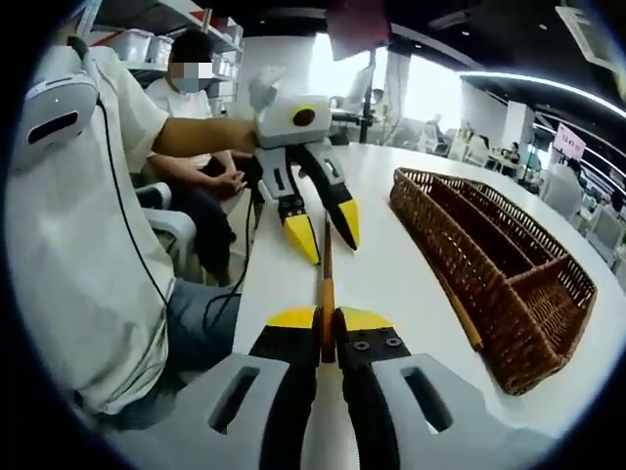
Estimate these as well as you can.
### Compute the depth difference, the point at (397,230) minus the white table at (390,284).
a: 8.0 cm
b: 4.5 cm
a

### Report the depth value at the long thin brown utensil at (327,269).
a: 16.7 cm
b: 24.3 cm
a

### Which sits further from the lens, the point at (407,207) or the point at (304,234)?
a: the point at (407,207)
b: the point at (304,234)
a

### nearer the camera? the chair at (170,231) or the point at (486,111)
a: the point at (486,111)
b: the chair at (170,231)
b

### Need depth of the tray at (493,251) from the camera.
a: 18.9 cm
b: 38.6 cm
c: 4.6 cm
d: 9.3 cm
a

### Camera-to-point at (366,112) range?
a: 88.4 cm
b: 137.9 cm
a

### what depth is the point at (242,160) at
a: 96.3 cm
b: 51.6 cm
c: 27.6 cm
a

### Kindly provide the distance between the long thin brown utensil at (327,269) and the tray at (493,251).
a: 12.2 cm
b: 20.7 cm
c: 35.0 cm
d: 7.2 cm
b

